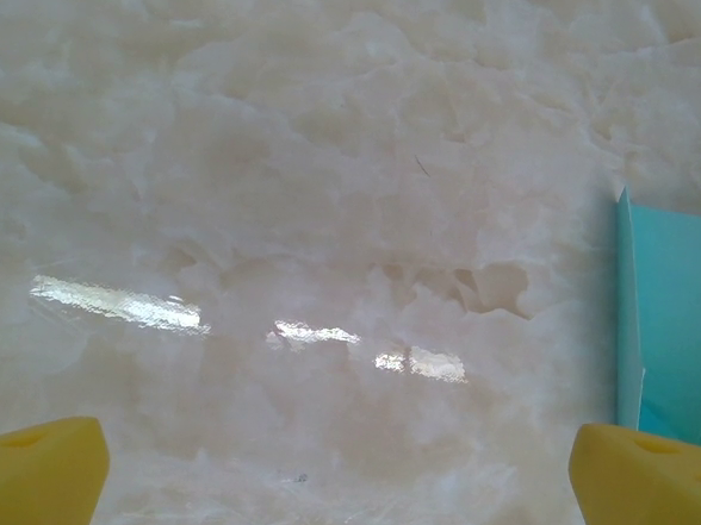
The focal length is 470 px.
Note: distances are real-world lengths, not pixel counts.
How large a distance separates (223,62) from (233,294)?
10.7 cm

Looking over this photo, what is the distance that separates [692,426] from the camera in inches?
9.98

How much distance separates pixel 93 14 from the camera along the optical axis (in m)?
0.204

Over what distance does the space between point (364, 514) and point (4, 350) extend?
16.8 cm

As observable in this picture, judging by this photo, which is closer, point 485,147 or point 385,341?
point 385,341

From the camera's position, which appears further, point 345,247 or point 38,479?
point 345,247

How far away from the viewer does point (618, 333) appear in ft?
0.816

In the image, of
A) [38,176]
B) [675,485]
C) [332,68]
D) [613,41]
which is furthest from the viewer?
[613,41]

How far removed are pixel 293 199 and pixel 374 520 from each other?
0.152 meters

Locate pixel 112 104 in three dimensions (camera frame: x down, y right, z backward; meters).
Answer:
(-0.069, -0.104, -0.202)

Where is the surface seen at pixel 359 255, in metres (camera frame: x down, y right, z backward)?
(-0.003, 0.004, -0.221)

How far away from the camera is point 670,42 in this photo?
0.275 m

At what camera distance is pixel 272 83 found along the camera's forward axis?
21.9cm

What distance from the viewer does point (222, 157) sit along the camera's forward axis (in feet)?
0.691

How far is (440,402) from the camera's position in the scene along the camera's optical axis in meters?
0.223

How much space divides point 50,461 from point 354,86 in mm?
201

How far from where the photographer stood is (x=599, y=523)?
8.5cm

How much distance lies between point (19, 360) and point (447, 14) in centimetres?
25.6

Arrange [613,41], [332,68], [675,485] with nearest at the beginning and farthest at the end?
[675,485], [332,68], [613,41]

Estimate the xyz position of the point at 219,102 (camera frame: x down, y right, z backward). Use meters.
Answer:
(-0.073, -0.059, -0.213)

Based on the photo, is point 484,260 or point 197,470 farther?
point 484,260

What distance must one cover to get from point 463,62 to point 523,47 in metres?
0.037

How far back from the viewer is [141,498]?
0.189 m
